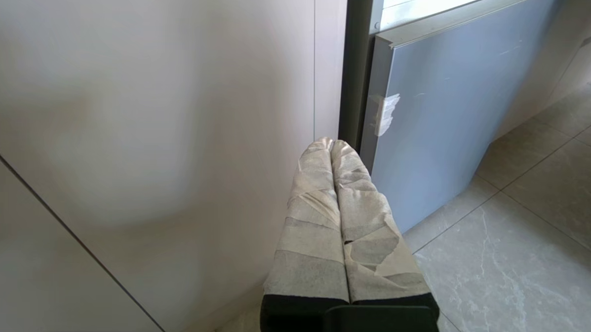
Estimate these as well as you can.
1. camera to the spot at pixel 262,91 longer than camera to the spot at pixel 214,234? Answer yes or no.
No
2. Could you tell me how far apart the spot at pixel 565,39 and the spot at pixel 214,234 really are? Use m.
I'd say 1.419 m.
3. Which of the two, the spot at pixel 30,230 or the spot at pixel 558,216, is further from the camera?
The spot at pixel 558,216 lies farther out.
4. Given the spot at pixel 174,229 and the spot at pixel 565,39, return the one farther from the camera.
Looks like the spot at pixel 565,39.
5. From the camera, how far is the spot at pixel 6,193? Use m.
About 0.396 m from the camera.
